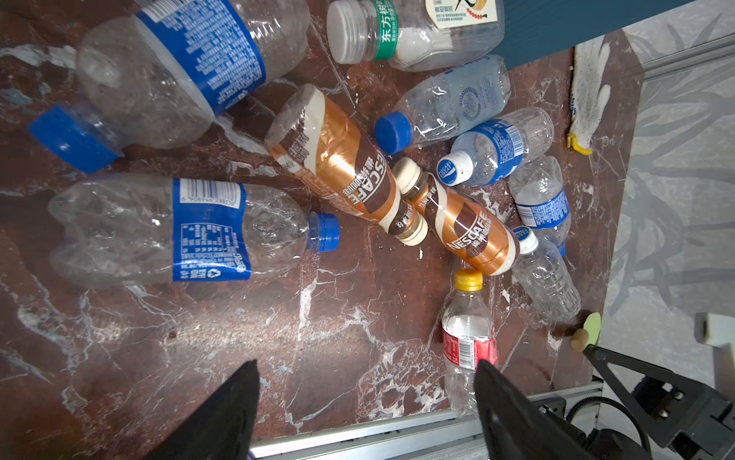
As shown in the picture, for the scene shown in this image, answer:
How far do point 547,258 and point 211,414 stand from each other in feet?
1.288

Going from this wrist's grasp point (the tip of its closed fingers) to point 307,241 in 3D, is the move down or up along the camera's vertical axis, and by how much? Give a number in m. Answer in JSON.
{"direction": "up", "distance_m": 0.042}

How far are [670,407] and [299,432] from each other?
351mm

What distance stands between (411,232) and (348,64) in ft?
0.517

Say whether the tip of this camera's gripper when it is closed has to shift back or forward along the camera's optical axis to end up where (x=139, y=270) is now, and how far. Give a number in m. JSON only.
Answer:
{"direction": "forward", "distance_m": 0.039}

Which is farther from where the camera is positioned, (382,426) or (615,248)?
(615,248)

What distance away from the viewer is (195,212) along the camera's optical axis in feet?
0.499

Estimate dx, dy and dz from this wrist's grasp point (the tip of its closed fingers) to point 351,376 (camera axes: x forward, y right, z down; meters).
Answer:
(0.170, -0.014, 0.090)

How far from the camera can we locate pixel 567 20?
25.3 cm

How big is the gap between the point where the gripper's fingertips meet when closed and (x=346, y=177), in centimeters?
12.5

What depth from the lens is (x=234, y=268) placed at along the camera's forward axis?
0.160 meters

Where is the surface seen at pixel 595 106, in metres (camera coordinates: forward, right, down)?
(0.481, 0.428, -0.214)

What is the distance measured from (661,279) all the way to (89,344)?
3.054 ft

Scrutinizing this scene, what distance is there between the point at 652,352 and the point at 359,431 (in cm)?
69.9

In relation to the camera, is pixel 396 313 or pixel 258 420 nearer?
pixel 258 420

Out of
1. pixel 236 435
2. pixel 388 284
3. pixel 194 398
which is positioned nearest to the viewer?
pixel 236 435

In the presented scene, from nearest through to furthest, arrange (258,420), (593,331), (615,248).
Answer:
(258,420), (593,331), (615,248)

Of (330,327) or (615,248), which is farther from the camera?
(615,248)

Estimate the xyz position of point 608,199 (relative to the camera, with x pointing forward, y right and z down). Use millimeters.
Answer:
(564, 530, -61)

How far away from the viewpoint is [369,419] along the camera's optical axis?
0.918ft

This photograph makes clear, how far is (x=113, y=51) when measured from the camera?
0.407 ft

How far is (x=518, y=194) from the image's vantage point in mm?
363

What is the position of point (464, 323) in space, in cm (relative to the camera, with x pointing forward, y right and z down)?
(28.6, 10.9, 9.8)

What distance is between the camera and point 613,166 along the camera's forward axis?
56.6cm

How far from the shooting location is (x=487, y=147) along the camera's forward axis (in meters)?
0.261

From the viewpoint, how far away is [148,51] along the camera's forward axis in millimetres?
127

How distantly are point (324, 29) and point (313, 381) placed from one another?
0.978ft
